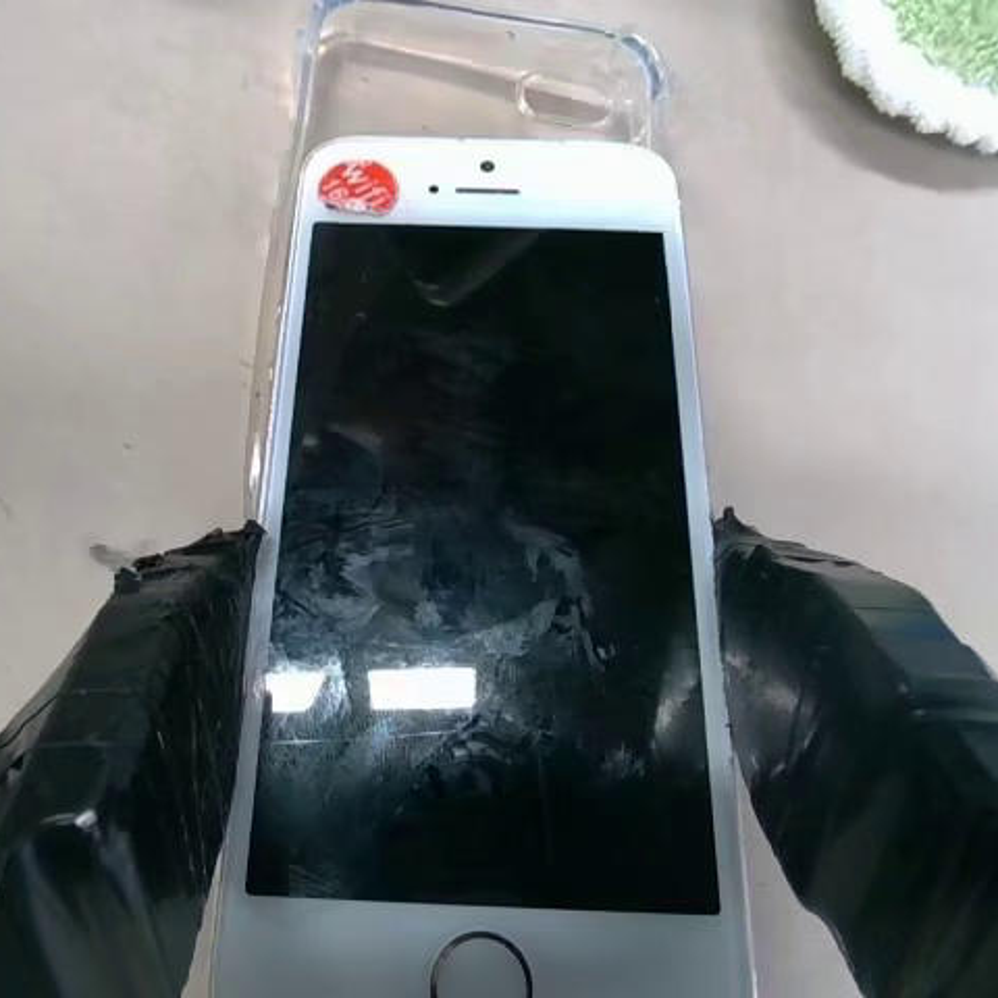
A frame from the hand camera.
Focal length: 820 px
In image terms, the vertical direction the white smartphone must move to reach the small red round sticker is up.
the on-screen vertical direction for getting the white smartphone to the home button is down
